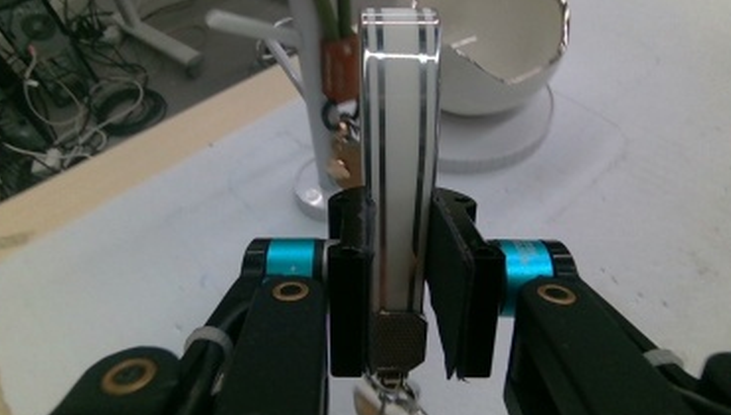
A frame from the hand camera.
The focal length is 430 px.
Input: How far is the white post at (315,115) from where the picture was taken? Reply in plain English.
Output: The scene depth at the white post at (315,115) is 25.0 cm.
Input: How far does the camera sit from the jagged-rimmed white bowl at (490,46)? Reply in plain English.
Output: The distance from the camera to the jagged-rimmed white bowl at (490,46) is 37.6 cm.
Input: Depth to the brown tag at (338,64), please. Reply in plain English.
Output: From the lens, the brown tag at (338,64) is about 22.2 cm away.
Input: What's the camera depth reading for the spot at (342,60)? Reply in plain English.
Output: The depth of the spot at (342,60) is 22.0 cm.
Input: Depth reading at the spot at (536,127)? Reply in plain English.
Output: In camera coordinates, the spot at (536,127) has a depth of 35.1 cm.
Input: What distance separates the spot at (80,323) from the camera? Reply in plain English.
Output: The range from the camera to the spot at (80,323) is 27.7 cm.
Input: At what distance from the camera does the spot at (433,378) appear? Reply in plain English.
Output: The spot at (433,378) appears at a camera distance of 24.9 cm.
